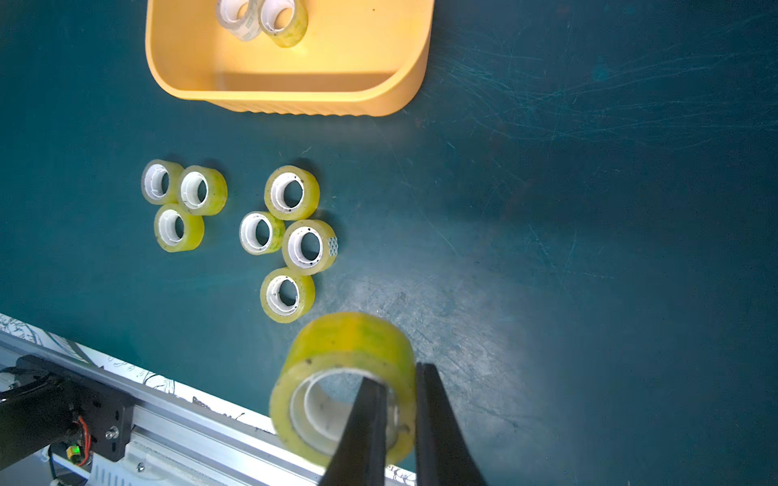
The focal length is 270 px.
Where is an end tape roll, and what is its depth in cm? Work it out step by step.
Position in the image: (171, 211)
Endpoints: (154, 228), (204, 228)
Size in pixels = 204 - 154 = 50 px
Physical size ≈ 5.1 cm
Distance = focal length * physical size / size in pixels = 270 * 5.1 / 50 = 27.5 cm
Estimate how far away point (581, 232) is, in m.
0.21
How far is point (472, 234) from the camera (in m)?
0.23
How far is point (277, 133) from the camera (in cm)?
27.7
